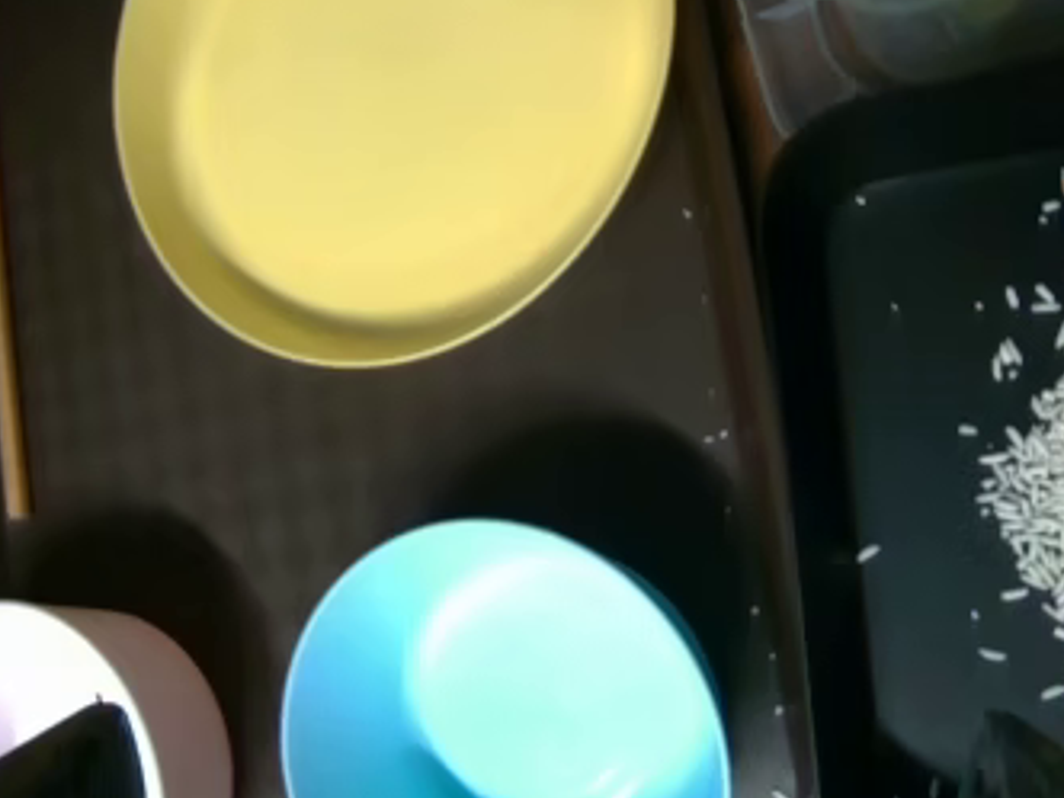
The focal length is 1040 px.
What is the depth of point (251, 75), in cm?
33.4
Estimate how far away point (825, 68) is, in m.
0.26
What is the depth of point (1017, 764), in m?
0.09
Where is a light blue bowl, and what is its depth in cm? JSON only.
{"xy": [501, 713], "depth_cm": 29.6}
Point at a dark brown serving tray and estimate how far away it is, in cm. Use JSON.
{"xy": [232, 466], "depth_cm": 34.0}
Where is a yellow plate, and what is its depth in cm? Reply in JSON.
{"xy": [402, 8], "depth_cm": 31.3}
